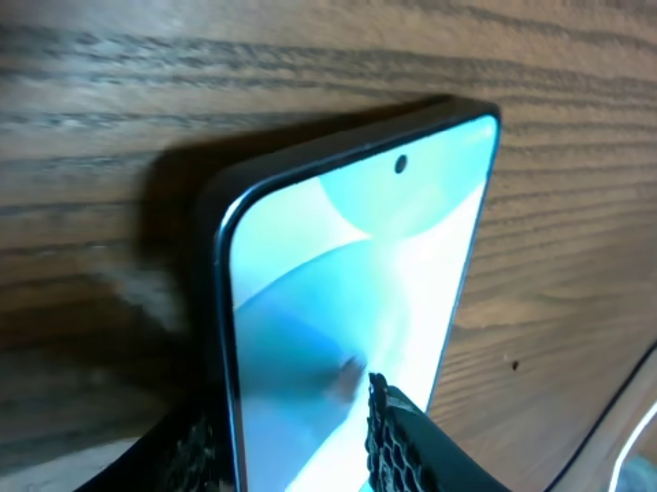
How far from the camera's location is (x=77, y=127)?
0.06 meters

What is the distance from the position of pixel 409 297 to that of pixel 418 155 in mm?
36

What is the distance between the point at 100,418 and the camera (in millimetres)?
79

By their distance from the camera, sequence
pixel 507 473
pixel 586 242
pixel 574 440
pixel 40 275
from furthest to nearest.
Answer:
pixel 574 440
pixel 507 473
pixel 586 242
pixel 40 275

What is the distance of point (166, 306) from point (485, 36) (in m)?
0.09

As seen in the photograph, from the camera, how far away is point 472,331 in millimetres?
163

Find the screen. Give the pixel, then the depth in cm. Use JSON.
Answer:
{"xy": [296, 444], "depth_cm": 9.5}

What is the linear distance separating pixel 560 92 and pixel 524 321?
9.9cm

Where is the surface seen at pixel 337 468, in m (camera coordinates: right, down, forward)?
(0.002, 0.057, 0.115)

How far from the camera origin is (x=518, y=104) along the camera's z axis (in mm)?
116

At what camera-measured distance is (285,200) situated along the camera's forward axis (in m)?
0.06

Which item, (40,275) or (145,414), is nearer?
(40,275)

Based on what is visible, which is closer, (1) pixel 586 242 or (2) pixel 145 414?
(2) pixel 145 414

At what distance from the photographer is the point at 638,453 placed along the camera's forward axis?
902 mm

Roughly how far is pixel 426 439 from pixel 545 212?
0.365 feet

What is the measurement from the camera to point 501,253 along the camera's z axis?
0.15 meters

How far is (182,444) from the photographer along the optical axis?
0.227 feet

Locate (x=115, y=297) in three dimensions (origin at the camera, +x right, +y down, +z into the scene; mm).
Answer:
(-35, 8, 70)
